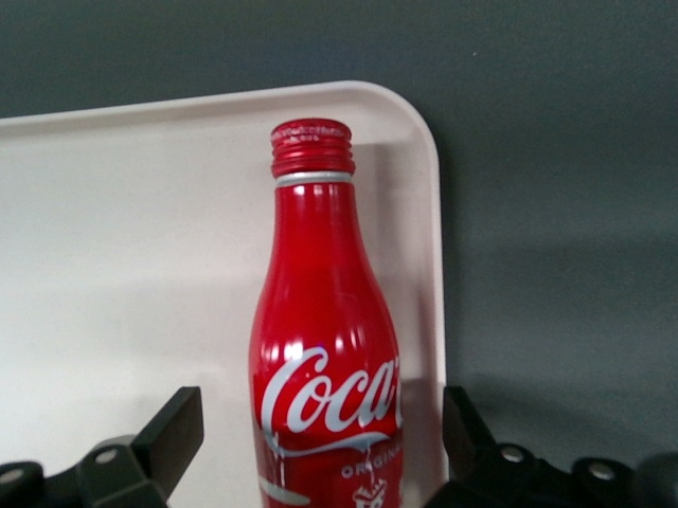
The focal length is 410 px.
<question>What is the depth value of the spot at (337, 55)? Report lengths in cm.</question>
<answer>17.6 centimetres</answer>
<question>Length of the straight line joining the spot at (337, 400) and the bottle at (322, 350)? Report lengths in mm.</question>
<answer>16 millimetres</answer>
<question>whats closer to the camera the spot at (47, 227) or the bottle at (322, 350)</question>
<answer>the bottle at (322, 350)</answer>
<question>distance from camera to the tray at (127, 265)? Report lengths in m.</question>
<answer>0.191 metres</answer>
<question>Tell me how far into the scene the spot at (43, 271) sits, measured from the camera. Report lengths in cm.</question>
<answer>19.8 centimetres</answer>
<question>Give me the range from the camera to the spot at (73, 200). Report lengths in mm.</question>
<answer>195 millimetres</answer>
